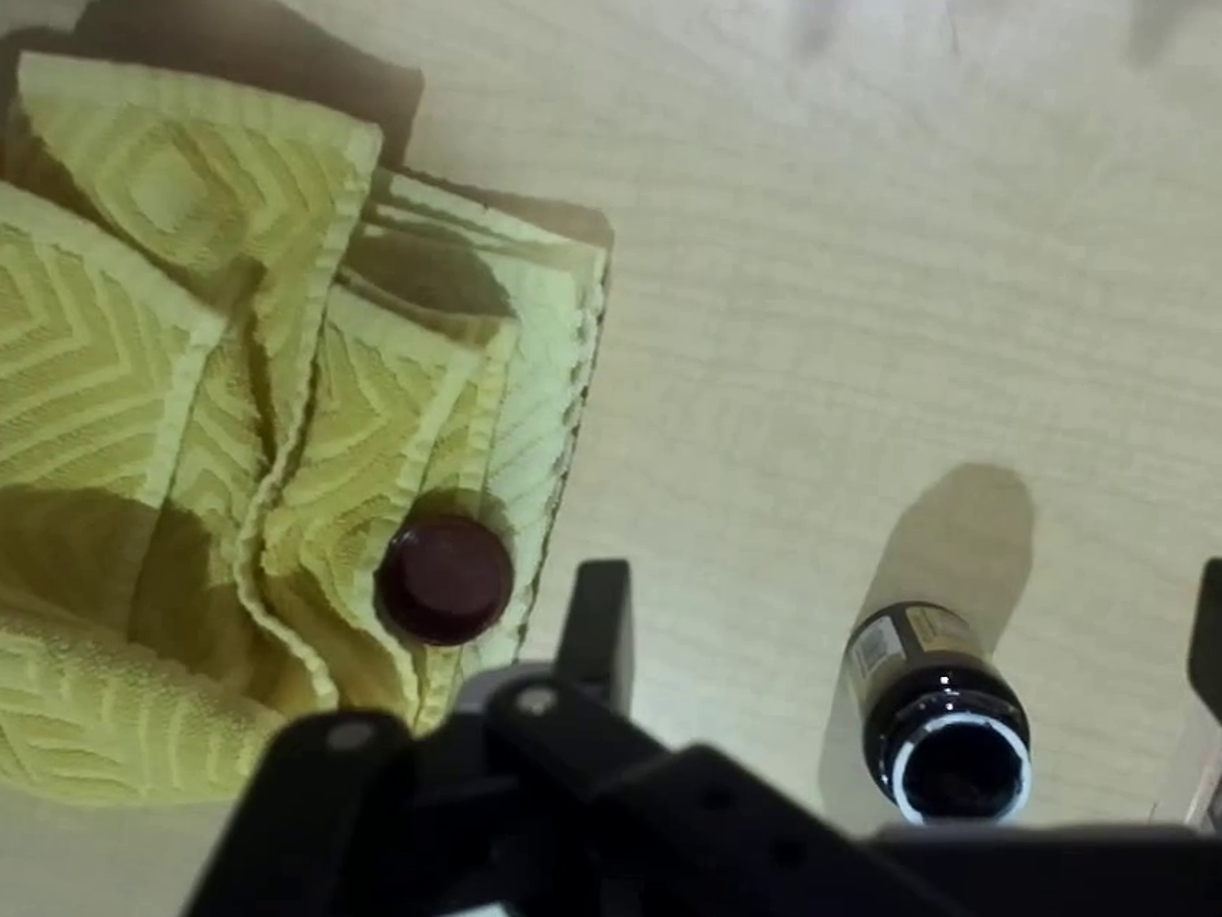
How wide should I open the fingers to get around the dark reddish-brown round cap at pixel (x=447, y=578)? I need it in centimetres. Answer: 4 centimetres
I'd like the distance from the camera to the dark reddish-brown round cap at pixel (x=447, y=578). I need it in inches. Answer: 13 inches
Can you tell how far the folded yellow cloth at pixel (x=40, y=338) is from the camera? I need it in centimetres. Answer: 30 centimetres
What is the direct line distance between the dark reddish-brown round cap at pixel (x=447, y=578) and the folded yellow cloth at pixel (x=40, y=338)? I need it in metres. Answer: 0.13 metres
